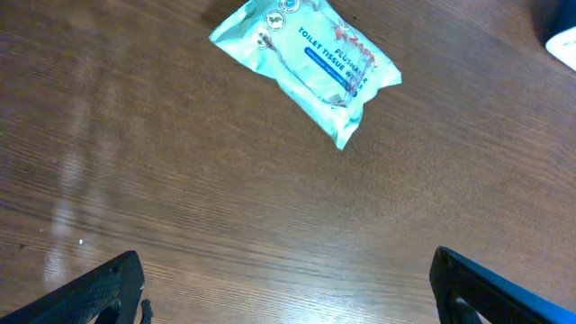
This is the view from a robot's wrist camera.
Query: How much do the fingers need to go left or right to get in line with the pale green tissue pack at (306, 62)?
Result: right by 12 millimeters
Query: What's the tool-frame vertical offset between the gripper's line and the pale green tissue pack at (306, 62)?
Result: up by 46 millimeters
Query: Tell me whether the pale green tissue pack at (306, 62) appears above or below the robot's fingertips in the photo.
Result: above
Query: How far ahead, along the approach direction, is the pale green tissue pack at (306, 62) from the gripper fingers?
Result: 139 millimeters
